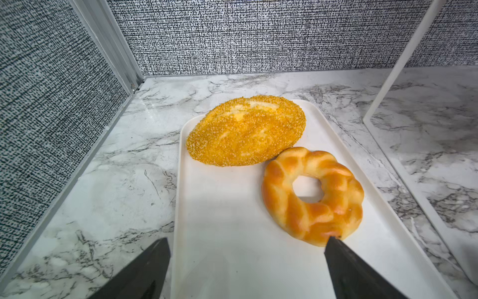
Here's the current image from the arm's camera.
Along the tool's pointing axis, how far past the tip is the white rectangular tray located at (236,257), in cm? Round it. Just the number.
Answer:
4
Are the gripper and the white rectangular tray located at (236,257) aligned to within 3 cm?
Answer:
No
